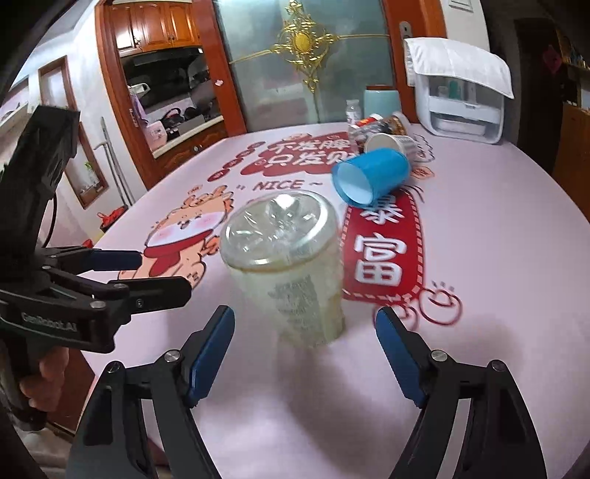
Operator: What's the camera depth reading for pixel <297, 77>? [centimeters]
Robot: 64.1
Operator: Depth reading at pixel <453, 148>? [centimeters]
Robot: 41.7
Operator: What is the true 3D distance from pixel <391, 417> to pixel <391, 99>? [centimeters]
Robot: 65.9
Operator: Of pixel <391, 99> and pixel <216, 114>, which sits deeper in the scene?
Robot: pixel <216, 114>
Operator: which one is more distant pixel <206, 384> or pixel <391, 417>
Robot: pixel <391, 417>
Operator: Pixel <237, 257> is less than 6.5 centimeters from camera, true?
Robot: No.
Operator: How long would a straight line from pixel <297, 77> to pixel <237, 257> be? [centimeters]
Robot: 83.6
